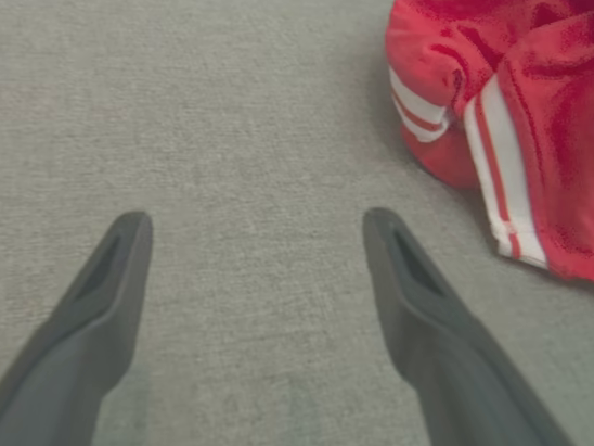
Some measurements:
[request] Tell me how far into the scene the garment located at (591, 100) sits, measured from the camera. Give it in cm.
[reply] 19.0
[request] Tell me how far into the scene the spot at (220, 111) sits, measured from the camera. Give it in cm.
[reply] 21.9
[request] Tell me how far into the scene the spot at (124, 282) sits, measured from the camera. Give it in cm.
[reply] 8.6
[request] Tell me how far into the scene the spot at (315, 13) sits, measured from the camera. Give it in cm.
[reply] 29.5
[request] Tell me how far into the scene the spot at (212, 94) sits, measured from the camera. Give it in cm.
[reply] 22.4
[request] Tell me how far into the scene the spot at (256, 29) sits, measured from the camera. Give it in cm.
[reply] 26.7
